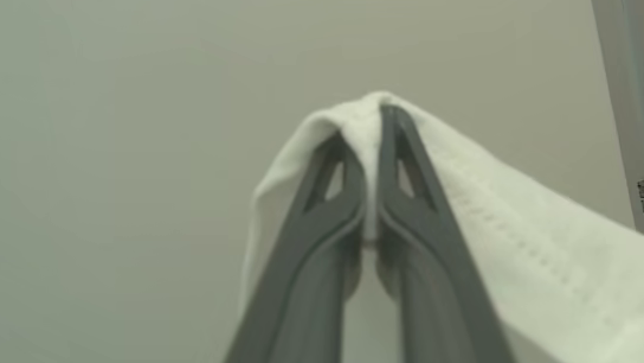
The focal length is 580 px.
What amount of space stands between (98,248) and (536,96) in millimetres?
384

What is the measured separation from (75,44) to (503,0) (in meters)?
0.339

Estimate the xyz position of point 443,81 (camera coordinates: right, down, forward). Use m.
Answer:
(0.102, -0.083, 0.471)

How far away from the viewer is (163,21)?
1.406 feet

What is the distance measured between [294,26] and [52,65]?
18.3 cm

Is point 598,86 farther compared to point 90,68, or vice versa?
point 598,86

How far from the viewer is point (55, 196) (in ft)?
1.505

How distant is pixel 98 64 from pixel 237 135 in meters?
0.117

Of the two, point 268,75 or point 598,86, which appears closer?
point 268,75

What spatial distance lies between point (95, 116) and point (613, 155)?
0.446m

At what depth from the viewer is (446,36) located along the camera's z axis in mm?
460

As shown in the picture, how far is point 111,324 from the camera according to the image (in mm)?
501

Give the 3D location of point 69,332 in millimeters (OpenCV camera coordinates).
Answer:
(-205, 122, 498)

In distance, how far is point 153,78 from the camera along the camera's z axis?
440mm

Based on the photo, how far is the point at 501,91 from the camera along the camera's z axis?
48.2 cm

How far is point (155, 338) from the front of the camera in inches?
20.12

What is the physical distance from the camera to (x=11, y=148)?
1.452 ft

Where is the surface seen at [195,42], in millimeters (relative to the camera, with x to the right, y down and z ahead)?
(-96, -107, 436)

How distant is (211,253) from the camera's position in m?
0.492

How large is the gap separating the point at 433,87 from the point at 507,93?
66 mm
